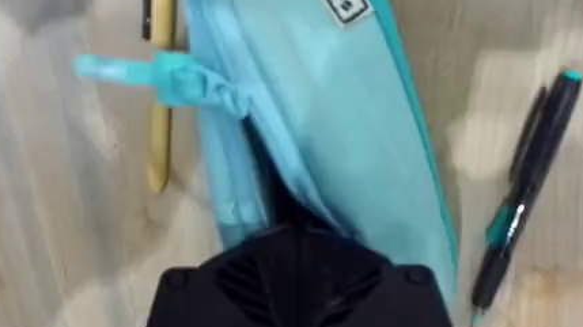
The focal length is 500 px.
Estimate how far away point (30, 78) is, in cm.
26.9
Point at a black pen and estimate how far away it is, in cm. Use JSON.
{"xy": [549, 117], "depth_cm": 22.8}
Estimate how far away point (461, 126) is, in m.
0.243
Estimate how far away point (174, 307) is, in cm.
15.4
